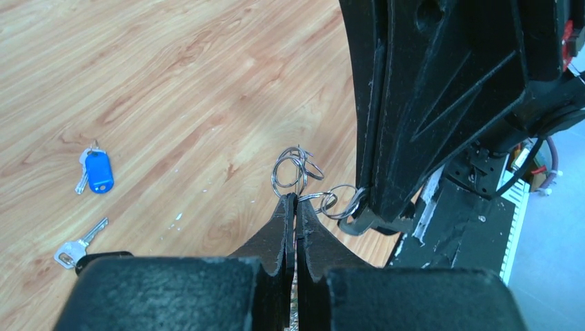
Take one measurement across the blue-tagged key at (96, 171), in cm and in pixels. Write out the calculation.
Real size ≈ 2.3 cm
Edge pixels: (87, 173), (110, 169)
Size in pixels = √((110 - 87)² + (173 - 169)²) = 23 px
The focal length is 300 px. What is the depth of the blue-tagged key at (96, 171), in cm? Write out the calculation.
Depth = focal length × real size / size in pixels = 300 × 2.3 / 23 = 30.0 cm
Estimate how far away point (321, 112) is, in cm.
41.2
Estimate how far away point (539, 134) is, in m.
0.342
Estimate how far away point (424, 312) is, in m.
0.032
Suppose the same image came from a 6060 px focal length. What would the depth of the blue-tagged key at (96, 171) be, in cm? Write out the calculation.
Depth = focal length × real size / size in pixels = 6060 × 2.3 / 23 = 606.0 cm
